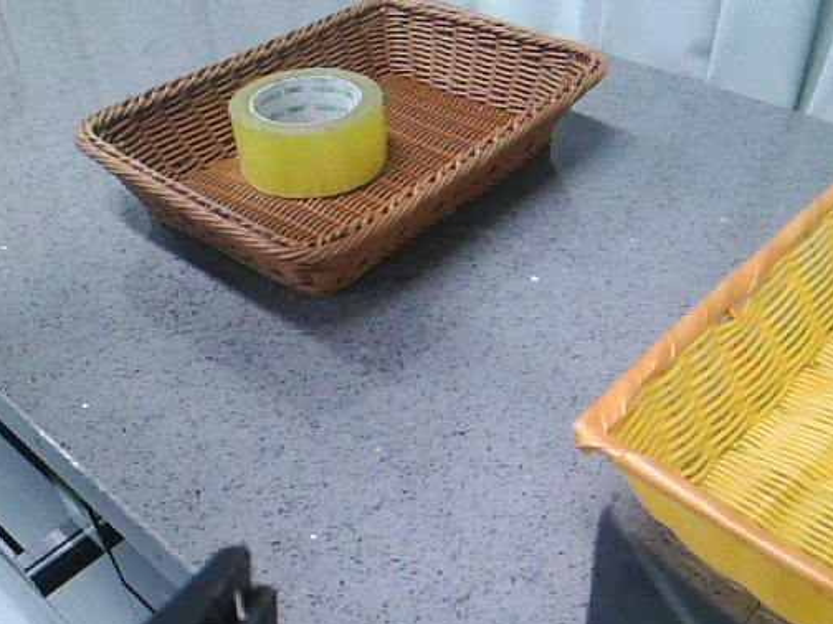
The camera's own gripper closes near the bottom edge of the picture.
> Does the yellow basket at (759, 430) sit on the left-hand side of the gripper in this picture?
no
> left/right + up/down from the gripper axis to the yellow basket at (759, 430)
right by 17.4 centimeters / down by 10.2 centimeters
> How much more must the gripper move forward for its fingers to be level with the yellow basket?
28.8 centimeters
